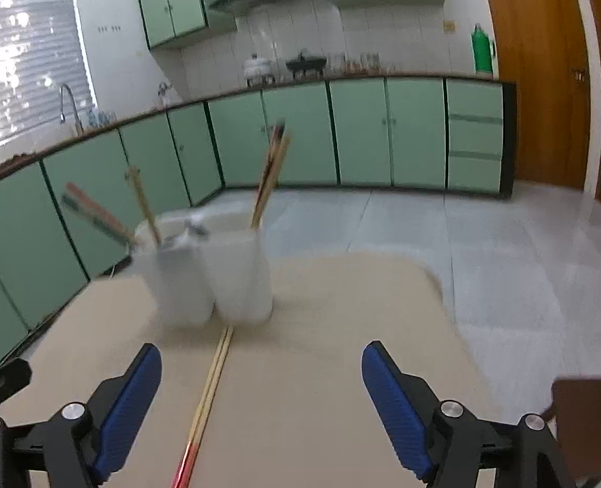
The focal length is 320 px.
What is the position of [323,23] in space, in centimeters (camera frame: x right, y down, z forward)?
(23.5, -171.4, 204.0)

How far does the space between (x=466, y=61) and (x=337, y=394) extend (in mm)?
2484

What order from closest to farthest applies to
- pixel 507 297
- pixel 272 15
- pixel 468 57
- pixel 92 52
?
pixel 507 297 < pixel 92 52 < pixel 468 57 < pixel 272 15

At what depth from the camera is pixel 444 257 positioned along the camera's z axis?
131.5cm

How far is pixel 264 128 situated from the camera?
2110mm

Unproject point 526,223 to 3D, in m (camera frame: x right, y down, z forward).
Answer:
(1.304, -0.134, 1.487)

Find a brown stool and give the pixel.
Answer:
(592, 426)

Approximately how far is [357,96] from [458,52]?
38.67 inches

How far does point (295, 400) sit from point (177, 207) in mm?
1896

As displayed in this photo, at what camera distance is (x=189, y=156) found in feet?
6.674

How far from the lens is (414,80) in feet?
5.283

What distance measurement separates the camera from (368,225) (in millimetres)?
1651

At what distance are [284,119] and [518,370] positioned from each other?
1.925 meters

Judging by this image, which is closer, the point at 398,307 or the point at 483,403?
the point at 483,403

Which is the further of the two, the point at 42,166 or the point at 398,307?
the point at 42,166

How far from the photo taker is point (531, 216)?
5.089ft

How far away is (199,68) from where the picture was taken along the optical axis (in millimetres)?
2536

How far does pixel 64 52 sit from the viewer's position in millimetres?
1410
